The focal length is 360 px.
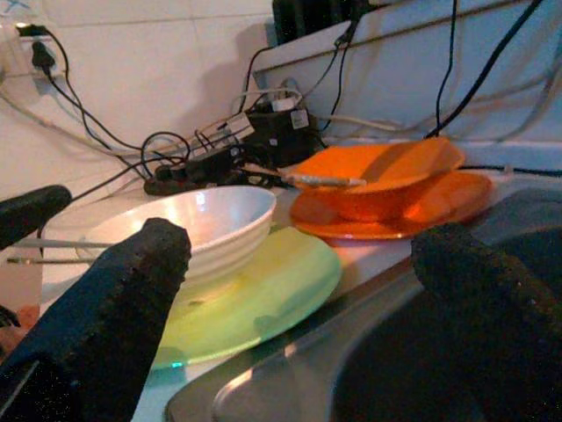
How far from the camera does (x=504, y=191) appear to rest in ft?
1.269

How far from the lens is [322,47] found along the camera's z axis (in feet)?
2.068

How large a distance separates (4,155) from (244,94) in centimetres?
48.2

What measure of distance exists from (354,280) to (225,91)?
669 millimetres

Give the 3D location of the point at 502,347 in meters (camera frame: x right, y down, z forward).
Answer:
(0.044, 0.028, 0.069)

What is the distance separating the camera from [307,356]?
0.691ft

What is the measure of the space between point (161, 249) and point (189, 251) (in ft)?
0.063

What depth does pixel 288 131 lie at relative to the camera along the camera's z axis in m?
0.689

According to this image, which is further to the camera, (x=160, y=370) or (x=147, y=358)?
(x=160, y=370)

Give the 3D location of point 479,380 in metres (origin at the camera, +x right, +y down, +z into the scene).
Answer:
(0.043, 0.037, 0.076)

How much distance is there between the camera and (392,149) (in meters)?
0.449

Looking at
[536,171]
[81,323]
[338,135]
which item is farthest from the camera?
[338,135]

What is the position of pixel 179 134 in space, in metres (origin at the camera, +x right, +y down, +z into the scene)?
(-0.228, -0.163, 0.791)

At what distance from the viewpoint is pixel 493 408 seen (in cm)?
7.2

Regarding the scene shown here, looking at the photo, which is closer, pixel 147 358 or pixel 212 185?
pixel 147 358

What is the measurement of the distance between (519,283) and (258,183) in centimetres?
52.9

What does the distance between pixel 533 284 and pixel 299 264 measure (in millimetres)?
237

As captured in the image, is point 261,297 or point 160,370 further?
point 261,297

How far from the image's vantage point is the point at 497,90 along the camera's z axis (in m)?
0.418

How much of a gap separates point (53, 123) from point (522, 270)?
774 mm

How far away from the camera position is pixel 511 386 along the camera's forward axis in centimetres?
6.8

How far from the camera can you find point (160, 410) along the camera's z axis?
0.193m

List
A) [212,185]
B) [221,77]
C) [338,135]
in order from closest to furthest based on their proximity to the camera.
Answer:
[212,185], [338,135], [221,77]
